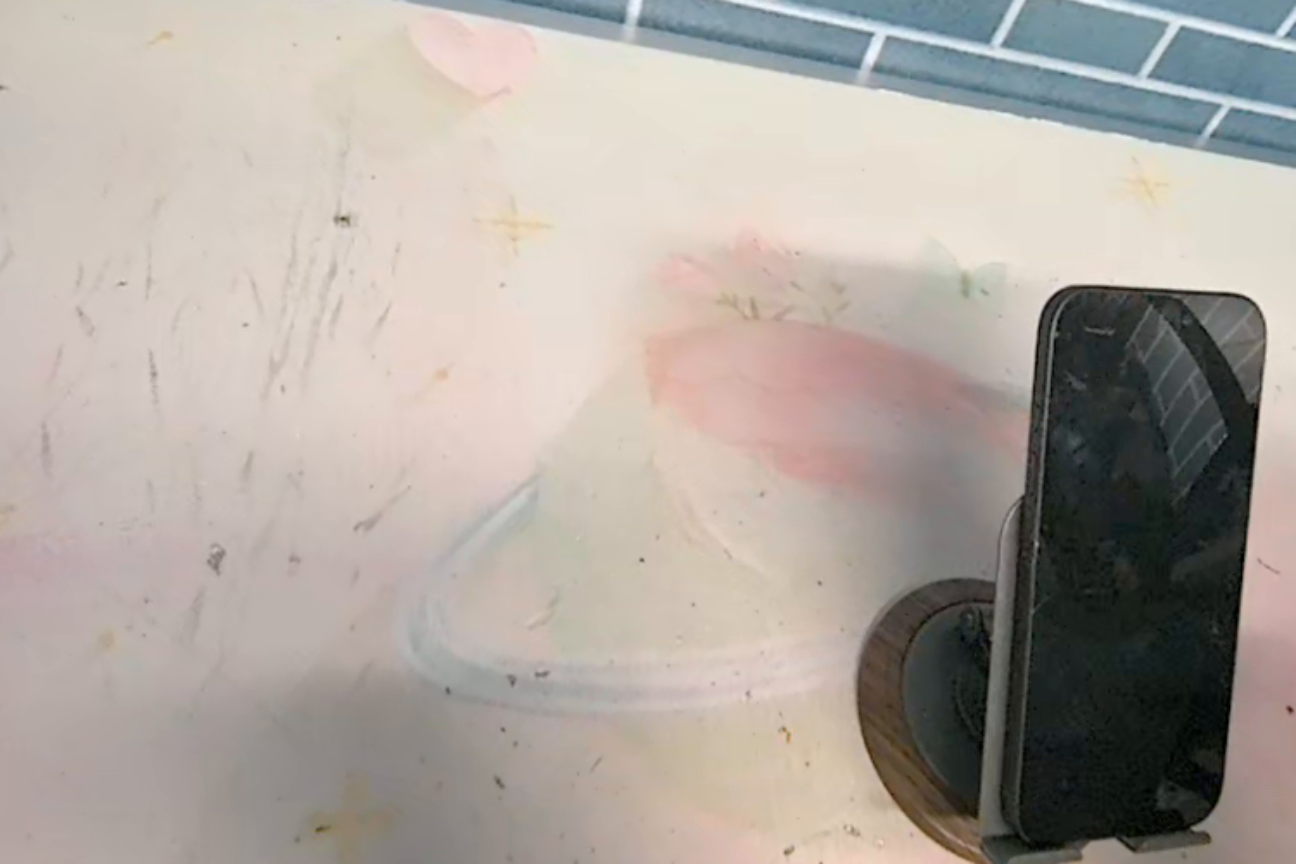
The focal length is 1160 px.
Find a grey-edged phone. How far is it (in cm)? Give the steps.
Pixel: (1124, 571)
Edges: (1096, 839), (1150, 290)
Size in pixels = sqrt((1150 - 1096)^2 + (839 - 290)^2) = 552 px
True size: about 14.6 cm
Depth = focal length * true size / size in pixels = 1160 * 14.6 / 552 = 30.7 cm
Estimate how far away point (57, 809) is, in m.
0.295
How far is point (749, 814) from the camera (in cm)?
35.1
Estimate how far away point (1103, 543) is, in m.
0.325
